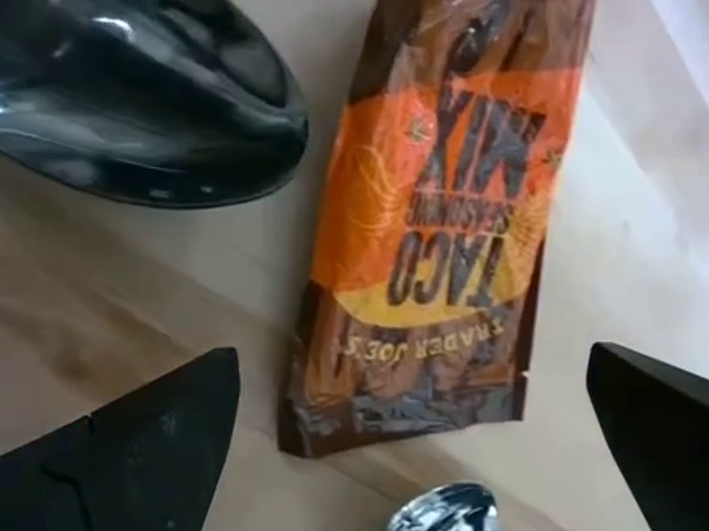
- If I put my fingers on the right side of the dark spoon located at 109,97, from the camera's view, are they between the dark spoon located at 109,97 and the silver spoon located at 445,530?
= yes
- Which way should the camera turn, right or left, for the dark spoon located at 109,97 to leave the frame before whatever is at the centre of the current view does?
= right
- A curtain is lowered over the photo from its top edge. Which of the silver spoon located at 445,530 or the dark spoon located at 109,97 gets covered first?
= the dark spoon
